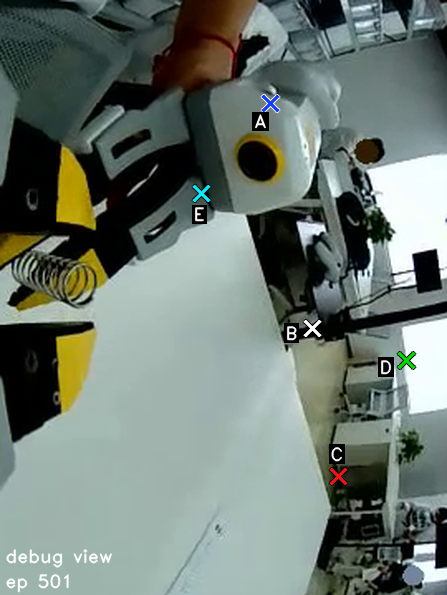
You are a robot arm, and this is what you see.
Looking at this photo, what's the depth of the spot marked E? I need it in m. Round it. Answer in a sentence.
Measured from the camera, the spot marked E is 0.20 metres away.
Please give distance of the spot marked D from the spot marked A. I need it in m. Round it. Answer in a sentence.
The real-world distance between the spot marked D and the spot marked A is approximately 5.28 metres.
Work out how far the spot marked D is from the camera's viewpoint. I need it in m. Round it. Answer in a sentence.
Seen from the camera, the spot marked D lies at a depth of 4.59 metres.
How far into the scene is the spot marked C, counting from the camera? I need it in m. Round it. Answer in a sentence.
The photo places the spot marked C at a depth of 3.76 metres.
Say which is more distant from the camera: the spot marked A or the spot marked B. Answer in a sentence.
Out of the spot marked A and the spot marked B, the one further from the camera is the spot marked B.
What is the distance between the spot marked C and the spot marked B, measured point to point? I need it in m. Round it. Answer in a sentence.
The segment joining the spot marked C and the spot marked B has a length of 3.62 metres.
